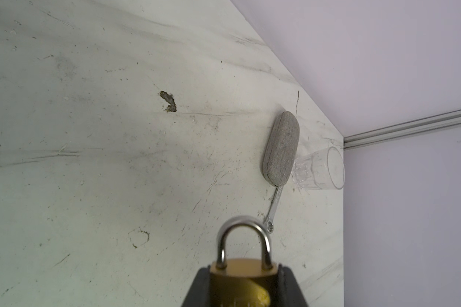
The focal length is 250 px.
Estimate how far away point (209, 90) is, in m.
0.41
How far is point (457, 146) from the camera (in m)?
0.65
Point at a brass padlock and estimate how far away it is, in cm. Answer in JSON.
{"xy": [243, 279], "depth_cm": 8.2}
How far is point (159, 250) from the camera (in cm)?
30.0
